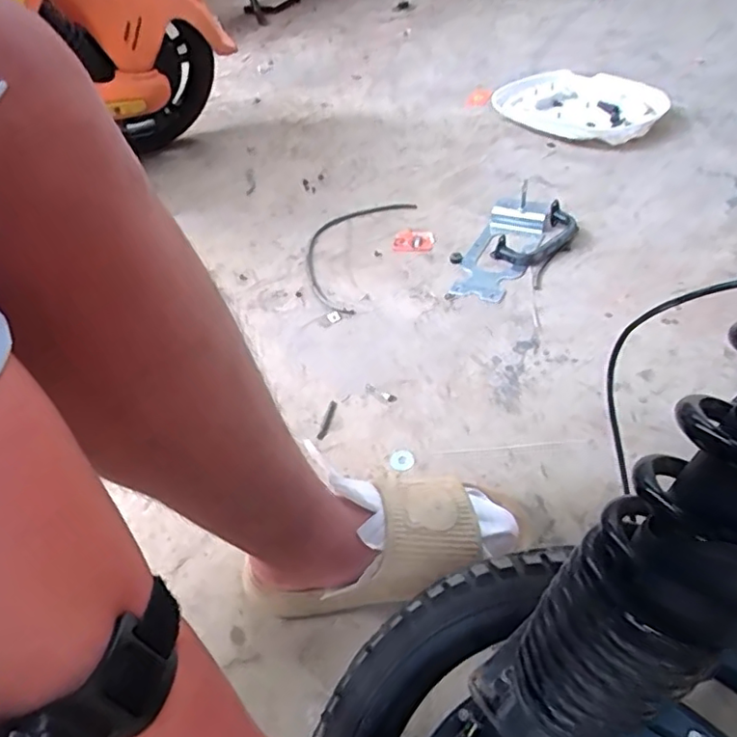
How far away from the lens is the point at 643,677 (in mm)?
170

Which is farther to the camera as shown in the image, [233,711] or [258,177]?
[258,177]

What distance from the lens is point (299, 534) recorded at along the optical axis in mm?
466

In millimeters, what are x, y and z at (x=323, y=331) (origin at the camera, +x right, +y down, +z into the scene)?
(-67, -55, 882)

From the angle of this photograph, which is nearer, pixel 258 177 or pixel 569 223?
pixel 569 223

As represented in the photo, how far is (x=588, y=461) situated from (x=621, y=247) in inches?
17.54

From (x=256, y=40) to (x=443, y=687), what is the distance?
2.08 m

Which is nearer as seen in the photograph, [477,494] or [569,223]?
[477,494]

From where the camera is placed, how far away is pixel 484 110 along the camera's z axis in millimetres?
1352

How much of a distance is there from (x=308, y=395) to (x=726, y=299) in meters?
0.57

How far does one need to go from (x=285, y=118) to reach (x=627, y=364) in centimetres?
106.8

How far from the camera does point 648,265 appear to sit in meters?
0.83

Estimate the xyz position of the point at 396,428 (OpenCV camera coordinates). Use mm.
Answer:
(35, 74, 726)

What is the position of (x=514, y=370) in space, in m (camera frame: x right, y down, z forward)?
(0.194, 0.003, 0.785)

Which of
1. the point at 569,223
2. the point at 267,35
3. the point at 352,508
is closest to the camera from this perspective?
the point at 352,508

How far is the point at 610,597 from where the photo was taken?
0.17m

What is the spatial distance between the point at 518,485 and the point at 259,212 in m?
0.78

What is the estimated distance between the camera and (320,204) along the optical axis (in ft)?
3.79

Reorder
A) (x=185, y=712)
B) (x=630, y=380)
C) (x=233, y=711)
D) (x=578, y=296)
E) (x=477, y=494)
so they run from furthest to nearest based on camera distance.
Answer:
1. (x=578, y=296)
2. (x=630, y=380)
3. (x=477, y=494)
4. (x=233, y=711)
5. (x=185, y=712)

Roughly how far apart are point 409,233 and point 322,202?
0.23 m

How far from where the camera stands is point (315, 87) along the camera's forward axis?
158.5 centimetres

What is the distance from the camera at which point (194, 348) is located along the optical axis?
335 mm

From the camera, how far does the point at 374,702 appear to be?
0.40 metres
